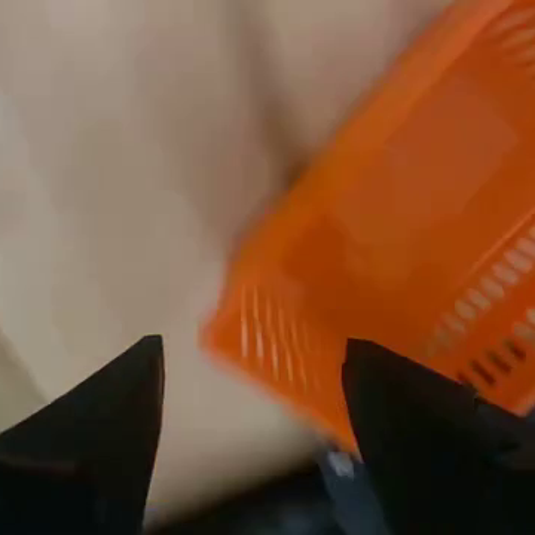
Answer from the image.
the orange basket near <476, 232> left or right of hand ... right
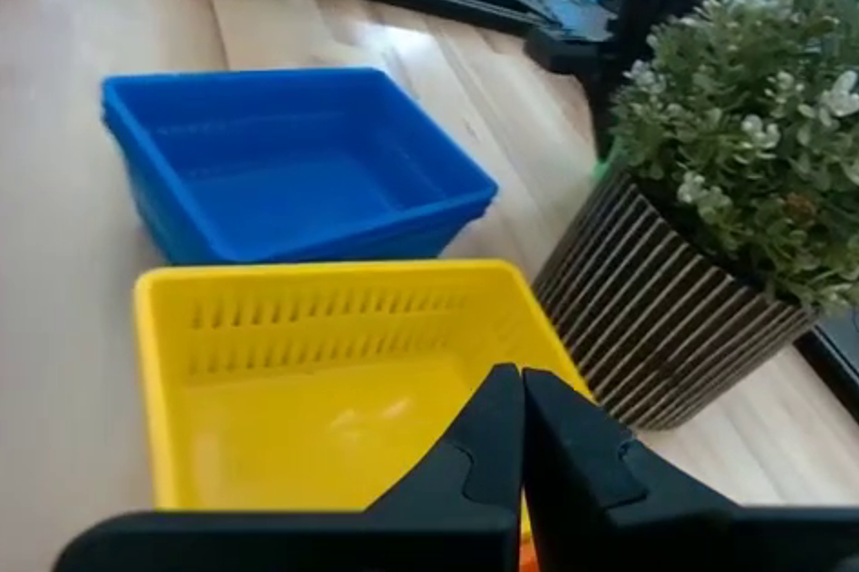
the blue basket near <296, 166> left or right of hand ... left
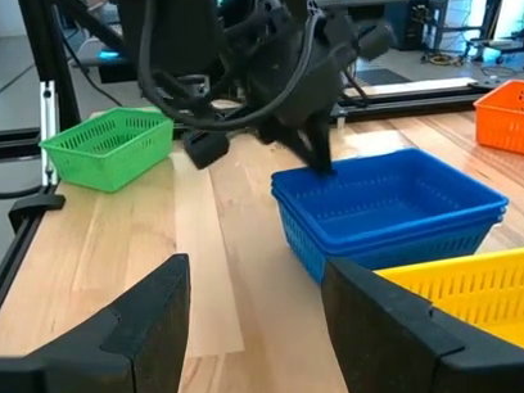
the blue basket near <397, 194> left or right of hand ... right
